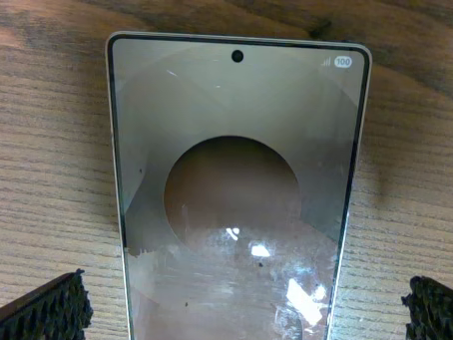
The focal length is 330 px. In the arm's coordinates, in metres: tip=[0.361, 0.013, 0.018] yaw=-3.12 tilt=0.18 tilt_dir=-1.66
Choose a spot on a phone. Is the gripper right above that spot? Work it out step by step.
Phone: pixel (236, 109)
Where the gripper would land: (252, 261)
Offset right in the picture ≈ -0.005 m
Offset up in the picture ≈ 0.052 m
Picture right, in the arm's axes = (cos(yaw), sin(yaw)) = (cos(-3.12), sin(-3.12)) = (-1.000, -0.022)
Picture up, in the arm's axes = (-sin(yaw), cos(yaw)) = (0.022, -1.000)
Move = offset right × picture right + offset up × picture up = -0.005 × (-1.000, -0.022) + 0.052 × (0.022, -1.000) = (0.006, -0.052) m
Target = tip + move = (0.361, 0.013) + (0.006, -0.052) = (0.367, -0.039) m
Distance to move = √(0.006² + (-0.052)²) = 0.052 m
Lined up (within 0.02 m)? 0.052 ≥ 0.02, so no
